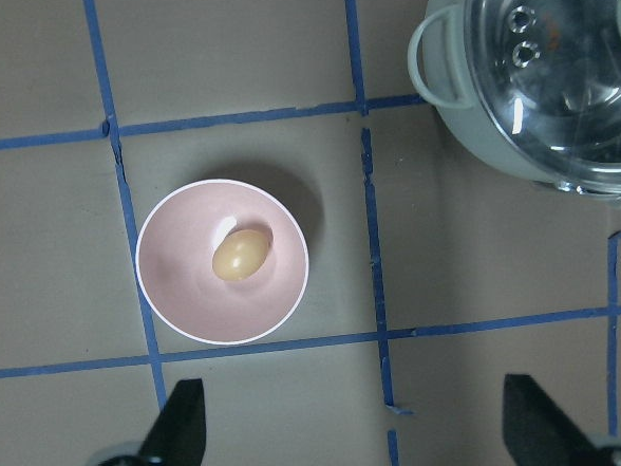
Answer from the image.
<question>Along the approach axis only, how far from the fingertips to the pink bowl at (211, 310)? Tell me briefly.</question>
<answer>Something like 30.7 cm.</answer>
<question>How much left-right adjustment before the fingers are lined up with the egg? Tell me briefly.</question>
<answer>Maybe 8.1 cm left.</answer>
<question>Going 20 cm along the direction the fingers point: short of the egg still? (yes/no)</question>
<answer>Yes</answer>
<question>In the photo, does the pink bowl appear to the left of the hand? (yes/no)</question>
<answer>Yes</answer>
